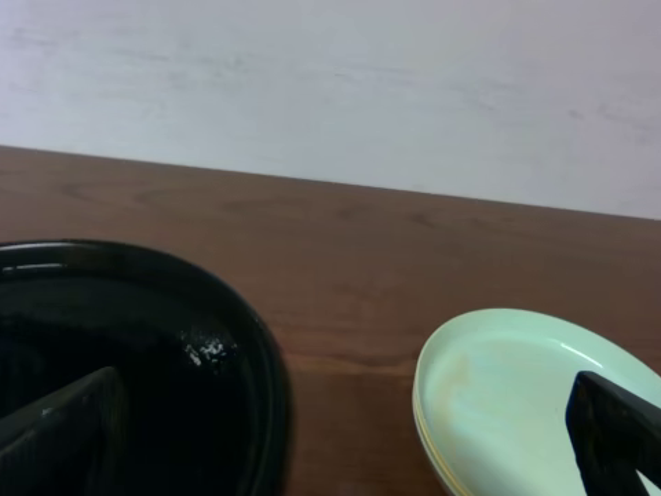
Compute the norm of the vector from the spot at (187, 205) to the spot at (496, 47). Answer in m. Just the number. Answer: 0.41
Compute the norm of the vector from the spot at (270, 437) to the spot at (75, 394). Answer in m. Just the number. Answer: 0.20
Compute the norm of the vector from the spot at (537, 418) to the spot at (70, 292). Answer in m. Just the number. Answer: 0.36
